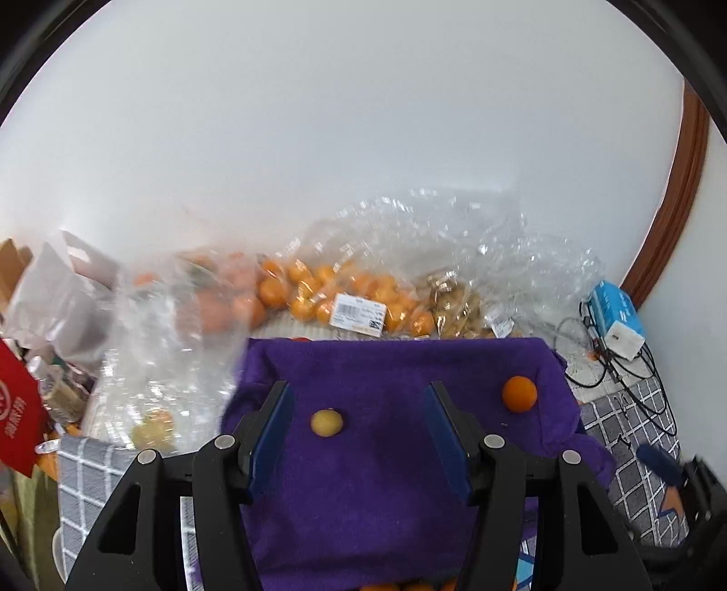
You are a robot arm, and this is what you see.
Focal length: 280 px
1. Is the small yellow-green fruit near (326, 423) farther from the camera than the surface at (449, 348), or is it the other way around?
surface at (449, 348)
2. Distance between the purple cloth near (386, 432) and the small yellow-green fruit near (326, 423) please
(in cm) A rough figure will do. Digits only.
6
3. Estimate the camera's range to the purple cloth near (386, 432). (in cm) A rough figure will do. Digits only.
23
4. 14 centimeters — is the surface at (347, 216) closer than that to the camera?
no
